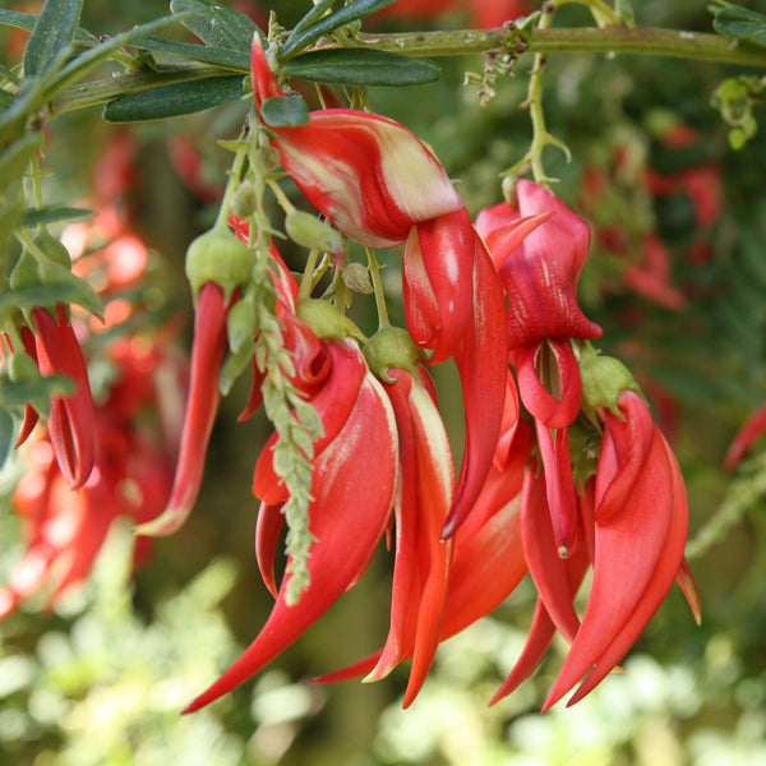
(1) Give me the longest visible dimension of the green leaflet at (361, 68). Measure in cm. Answer in a sentence.
Solution: At full length, the green leaflet at (361, 68) measures close to 2.5 centimetres.
(2) what length is the flower cluster at (401, 430)
Measure in cm. Answer in a sentence.
Solution: Judging from the image, the flower cluster at (401, 430) is about 11.0 centimetres long.
(3) Width of the flower cluster at (401, 430) please. Measure in cm. Answer in a sentence.
Solution: From the image, the width of the flower cluster at (401, 430) is estimated at 7.3 centimetres.
(4) Width of the green calyx at (603, 382) please. Measure in cm. Answer in a sentence.
Solution: The real width of the green calyx at (603, 382) is roughly 0.9 centimetres.
